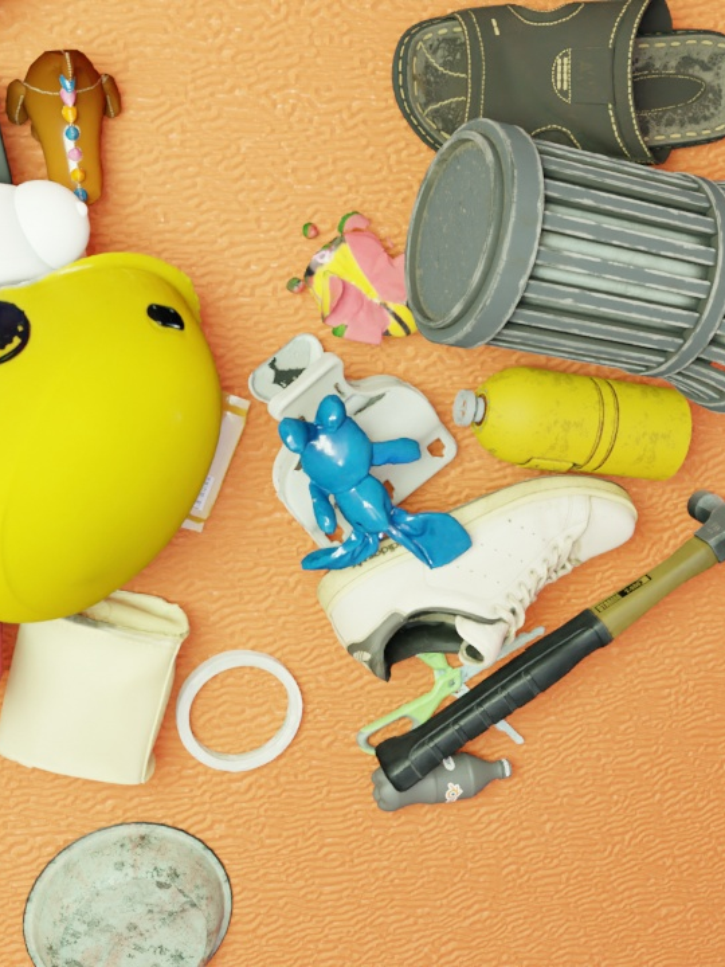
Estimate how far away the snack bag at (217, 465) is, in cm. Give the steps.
Opposite edges: (239, 397), (194, 531)
Actual span across the view ≈ 9.8 cm
Apparent span = √((239 − 194)² + (531 − 397)²) = 141 px
Focal length ≈ 1230 px
Distance = focal length × actual span ÷ apparent span = 1230 × 9.8 ÷ 141 = 85.5 cm
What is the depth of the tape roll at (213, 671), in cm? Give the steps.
Opposite edges: (175, 710), (303, 710)
Actual span across the view ≈ 9.5 cm
Apparent span = 303 − 175 = 128 px
Distance = focal length × actual span ÷ apparent span = 1230 × 9.5 ÷ 128 = 91.3 cm
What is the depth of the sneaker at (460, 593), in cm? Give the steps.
Opposite edges: (345, 647), (635, 510)
Actual span across the view ≈ 22.8 cm
Apparent span = √((635 − 345)² + (647 − 510)²) = 321 px
Distance = focal length × actual span ÷ apparent span = 1230 × 22.8 ÷ 321 = 87.4 cm
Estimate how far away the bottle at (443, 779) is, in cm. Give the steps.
Opposite edges: (372, 795), (511, 766)
Actual span across the view ≈ 11.0 cm
Apparent span = √((511 − 372)² + (795 − 766)²) = 142 px
Distance = focal length × actual span ÷ apparent span = 1230 × 11.0 ÷ 142 = 95.3 cm
